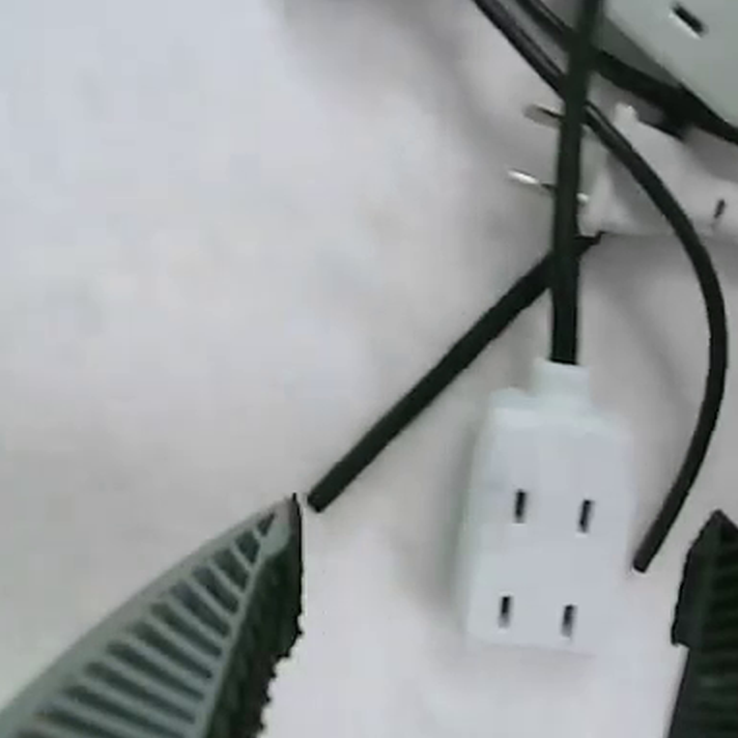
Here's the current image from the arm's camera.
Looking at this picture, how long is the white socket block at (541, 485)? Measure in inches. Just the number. 2.1
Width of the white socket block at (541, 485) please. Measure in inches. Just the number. 1.2
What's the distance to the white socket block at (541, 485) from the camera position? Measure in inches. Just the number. 6.4
